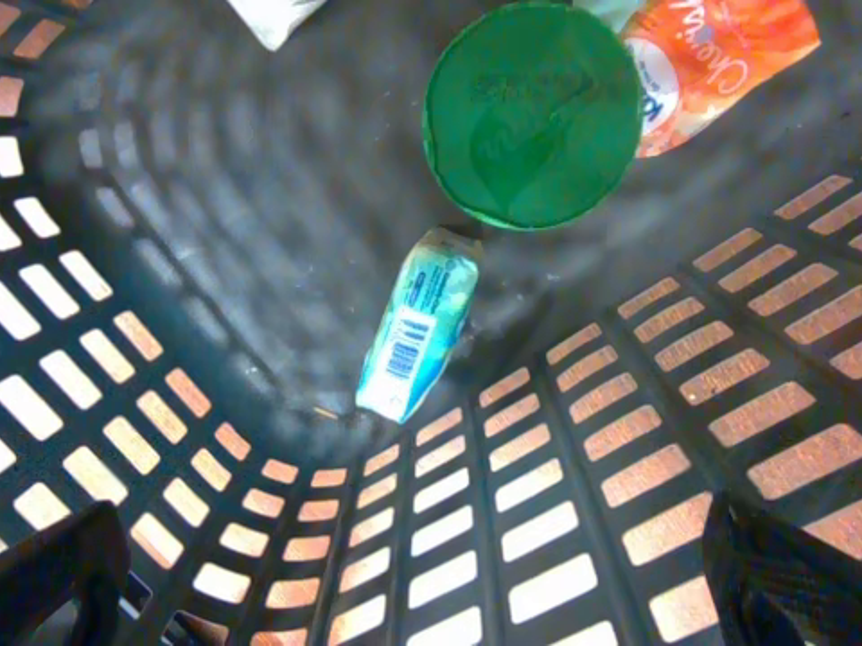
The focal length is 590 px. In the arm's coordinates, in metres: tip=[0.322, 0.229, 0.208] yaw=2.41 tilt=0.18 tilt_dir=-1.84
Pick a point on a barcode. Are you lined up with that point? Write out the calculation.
Barcode: at (417, 327)
Spot straight below the gripper: (445, 307)
Gap right in the image ≈ -0.010 m
Gap up in the image ≈ -0.008 m
Image right, in the arm's axes = (cos(yaw), sin(yaw)) = (cos(2.41), sin(2.41)) = (-0.744, 0.668)
Image up, in the arm's axes = (-sin(yaw), cos(yaw)) = (-0.668, -0.744)
Move = gap right * image right + gap up * image up = -0.010 * (-0.744, 0.668) + (-0.008) * (-0.668, -0.744) = (0.013, -0.001) m
Target = tip + move = (0.322, 0.229) + (0.013, -0.001) = (0.335, 0.228) m
Length of the move = sqrt(0.013^2 + (-0.001)^2) = 0.013 m
Lined up (within 0.02 m)? 0.013 < 0.02, so yes
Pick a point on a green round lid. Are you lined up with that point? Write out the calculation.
Green round lid: at (534, 113)
Spot straight below the gripper: (445, 307)
Gap right in the image ≈ 0.026 m
Gap up in the image ≈ 0.069 m
Image right, in the arm's axes = (cos(yaw), sin(yaw)) = (cos(2.41), sin(2.41)) = (-0.744, 0.668)
Image up, in the arm's axes = (-sin(yaw), cos(yaw)) = (-0.668, -0.744)
Move = gap right * image right + gap up * image up = 0.026 * (-0.744, 0.668) + 0.069 * (-0.668, -0.744) = (-0.065, -0.034) m
Target = tip + move = (0.322, 0.229) + (-0.065, -0.034) = (0.257, 0.195) m
Length of the move = sqrt((-0.065)^2 + (-0.034)^2) = 0.073 m
Lined up (within 0.02 m)? 0.073 >= 0.02, so no
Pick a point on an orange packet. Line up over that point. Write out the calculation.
Orange packet: at (724, 52)
Spot straight below the gripper: (445, 307)
Gap right in the image ≈ 0.100 m
Gap up in the image ≈ 0.094 m
Image right, in the arm's axes = (cos(yaw), sin(yaw)) = (cos(2.41), sin(2.41)) = (-0.744, 0.668)
Image up, in the arm's axes = (-sin(yaw), cos(yaw)) = (-0.668, -0.744)
Move = gap right * image right + gap up * image up = 0.100 * (-0.744, 0.668) + 0.094 * (-0.668, -0.744) = (-0.137, -0.003) m
Target = tip + move = (0.322, 0.229) + (-0.137, -0.003) = (0.185, 0.226) m
Length of the move = sqrt((-0.137)^2 + (-0.003)^2) = 0.137 m
Already lined up (within 0.02 m)? 0.137 >= 0.02, so no
